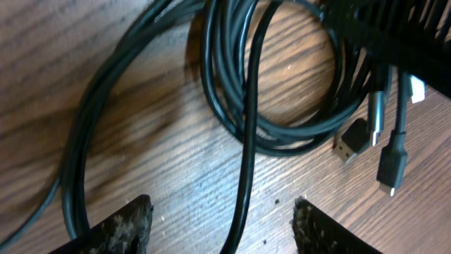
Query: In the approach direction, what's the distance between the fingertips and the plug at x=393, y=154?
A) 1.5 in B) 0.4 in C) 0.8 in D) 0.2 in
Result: A
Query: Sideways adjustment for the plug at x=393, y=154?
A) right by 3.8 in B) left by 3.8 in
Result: A
